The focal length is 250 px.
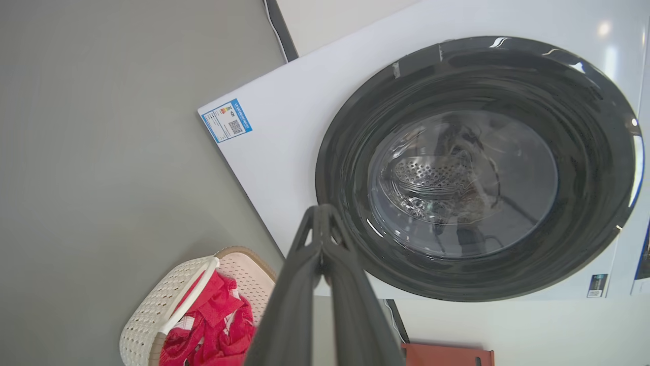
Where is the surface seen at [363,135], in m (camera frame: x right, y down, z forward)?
(0.061, -0.097, 0.403)

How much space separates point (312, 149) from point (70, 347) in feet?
1.433

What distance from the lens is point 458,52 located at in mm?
306

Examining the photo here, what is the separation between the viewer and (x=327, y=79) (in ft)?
1.268

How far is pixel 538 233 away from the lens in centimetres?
40.8

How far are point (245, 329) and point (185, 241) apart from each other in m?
0.202

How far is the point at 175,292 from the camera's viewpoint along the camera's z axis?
33.8cm

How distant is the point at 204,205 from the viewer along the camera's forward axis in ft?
1.682

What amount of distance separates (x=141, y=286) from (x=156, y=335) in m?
0.123

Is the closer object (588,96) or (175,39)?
(588,96)

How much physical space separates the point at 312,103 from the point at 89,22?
0.383 m

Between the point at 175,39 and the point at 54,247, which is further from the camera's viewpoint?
the point at 175,39

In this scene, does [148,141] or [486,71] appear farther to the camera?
[148,141]

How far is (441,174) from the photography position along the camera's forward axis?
1.487 feet

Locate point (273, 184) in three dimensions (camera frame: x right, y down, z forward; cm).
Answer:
(-10.9, -2.3, 52.5)

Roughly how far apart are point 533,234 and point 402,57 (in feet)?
1.199

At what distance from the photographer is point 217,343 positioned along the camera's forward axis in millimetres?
424

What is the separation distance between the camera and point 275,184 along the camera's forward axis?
0.524 meters

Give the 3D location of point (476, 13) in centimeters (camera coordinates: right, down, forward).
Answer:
(18.5, -22.5, 29.5)

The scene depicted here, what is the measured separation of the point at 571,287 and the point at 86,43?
0.939 metres

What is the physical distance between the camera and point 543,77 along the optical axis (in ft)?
0.963
